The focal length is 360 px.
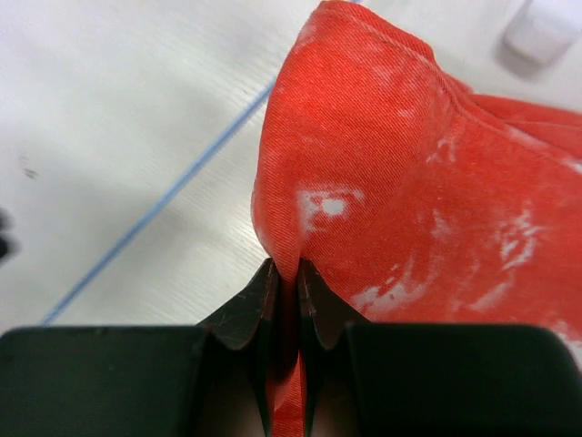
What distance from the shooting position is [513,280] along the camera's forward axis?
0.22m

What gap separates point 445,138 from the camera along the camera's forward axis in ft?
0.66

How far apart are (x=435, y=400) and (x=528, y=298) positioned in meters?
0.24

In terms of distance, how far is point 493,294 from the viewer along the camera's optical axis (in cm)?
22.2

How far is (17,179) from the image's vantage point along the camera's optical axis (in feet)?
0.87

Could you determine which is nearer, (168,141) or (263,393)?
(263,393)

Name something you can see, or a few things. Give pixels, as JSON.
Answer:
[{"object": "red-orange trousers", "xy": [392, 164]}]

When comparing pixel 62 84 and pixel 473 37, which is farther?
pixel 62 84

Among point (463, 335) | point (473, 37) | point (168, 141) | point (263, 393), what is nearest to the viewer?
point (463, 335)

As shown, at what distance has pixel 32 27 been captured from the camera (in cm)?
24.7

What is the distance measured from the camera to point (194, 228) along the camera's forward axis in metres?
0.25

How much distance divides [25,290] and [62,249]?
0.05 metres

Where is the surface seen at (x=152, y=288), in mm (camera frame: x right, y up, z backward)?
(-100, -52, -263)

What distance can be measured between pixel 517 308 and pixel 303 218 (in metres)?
0.17

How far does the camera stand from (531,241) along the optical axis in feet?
0.70

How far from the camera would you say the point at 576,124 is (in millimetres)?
201

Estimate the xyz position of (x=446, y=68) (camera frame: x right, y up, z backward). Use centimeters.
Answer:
(9.6, 8.9, -21.3)

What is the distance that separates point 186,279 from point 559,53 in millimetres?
263
